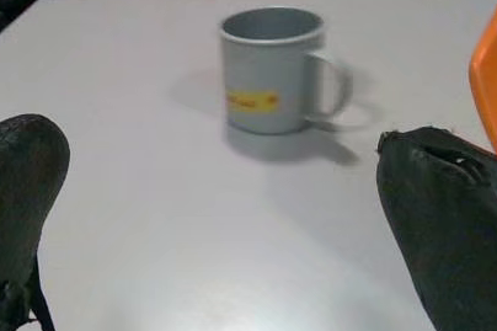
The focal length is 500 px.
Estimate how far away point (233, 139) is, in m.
0.379
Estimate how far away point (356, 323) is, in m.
0.233
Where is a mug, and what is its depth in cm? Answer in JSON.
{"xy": [274, 70], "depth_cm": 34.8}
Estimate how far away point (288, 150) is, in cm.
35.8
